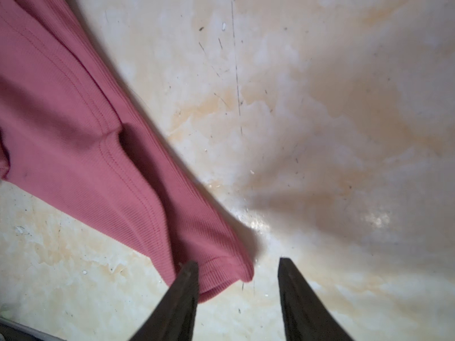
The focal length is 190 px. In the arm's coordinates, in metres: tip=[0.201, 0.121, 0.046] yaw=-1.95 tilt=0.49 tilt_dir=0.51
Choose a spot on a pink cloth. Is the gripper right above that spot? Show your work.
Pink cloth: pixel (55, 128)
Going straight down, the gripper lands at: (256, 238)
Gap right in the picture ≈ -0.173 m
Gap up in the picture ≈ 0.069 m
Picture right, in the arm's axes = (cos(yaw), sin(yaw)) = (cos(-1.95), sin(-1.95)) = (-0.370, -0.929)
Picture up, in the arm's axes = (-sin(yaw), cos(yaw)) = (0.929, -0.370)
Move = gap right × picture right + gap up × picture up = -0.173 × (-0.370, -0.929) + 0.069 × (0.929, -0.370) = (0.128, 0.135) m
Target = tip + move = (0.201, 0.121) + (0.128, 0.135) = (0.329, 0.256) m
Length of the move = √(0.128² + 0.135²) = 0.186 m
Lined up (within 0.02 m)? 0.186 ≥ 0.02, so no
